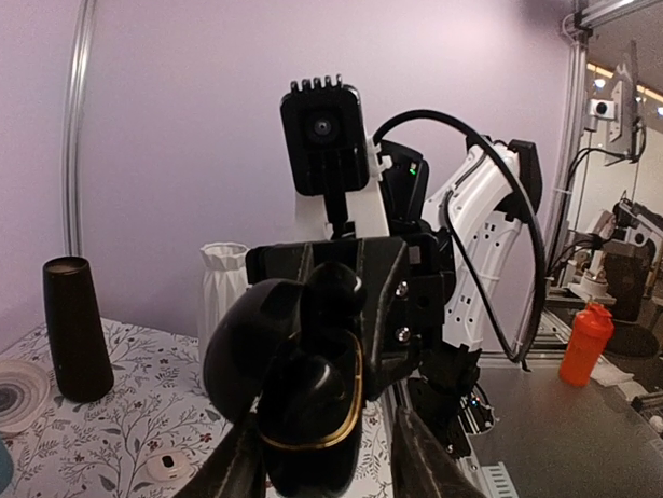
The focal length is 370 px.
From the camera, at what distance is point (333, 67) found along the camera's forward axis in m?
0.611

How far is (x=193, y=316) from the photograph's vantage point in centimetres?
74.8

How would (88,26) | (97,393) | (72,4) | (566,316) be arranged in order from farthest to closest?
1. (566,316)
2. (88,26)
3. (72,4)
4. (97,393)

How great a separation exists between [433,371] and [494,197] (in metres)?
0.261

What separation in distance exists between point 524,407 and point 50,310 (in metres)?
0.783

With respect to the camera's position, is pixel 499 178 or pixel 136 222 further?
pixel 136 222

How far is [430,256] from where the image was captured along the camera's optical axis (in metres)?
0.183

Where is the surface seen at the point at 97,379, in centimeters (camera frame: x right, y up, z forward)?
(-35.2, -20.0, 45.5)

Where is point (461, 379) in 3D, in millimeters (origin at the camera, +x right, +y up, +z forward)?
(181, -183, 469)

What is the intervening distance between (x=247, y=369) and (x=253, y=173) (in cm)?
63.3

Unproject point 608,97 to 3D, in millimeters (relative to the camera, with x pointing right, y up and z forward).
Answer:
(558, 300, 550)

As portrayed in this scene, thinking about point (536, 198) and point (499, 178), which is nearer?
point (499, 178)

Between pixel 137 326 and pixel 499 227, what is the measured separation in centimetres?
76.8

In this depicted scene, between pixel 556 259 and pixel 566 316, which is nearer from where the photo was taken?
pixel 556 259

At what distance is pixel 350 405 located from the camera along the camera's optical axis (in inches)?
2.78

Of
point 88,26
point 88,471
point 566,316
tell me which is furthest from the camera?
point 566,316

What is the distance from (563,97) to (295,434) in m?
0.796

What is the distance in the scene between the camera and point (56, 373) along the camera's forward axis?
1.411 ft

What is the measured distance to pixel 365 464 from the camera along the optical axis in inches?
17.32

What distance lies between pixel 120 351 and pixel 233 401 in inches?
26.22

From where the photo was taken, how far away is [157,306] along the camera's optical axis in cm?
74.5

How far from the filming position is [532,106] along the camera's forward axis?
61.2 cm

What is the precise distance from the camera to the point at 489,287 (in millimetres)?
461
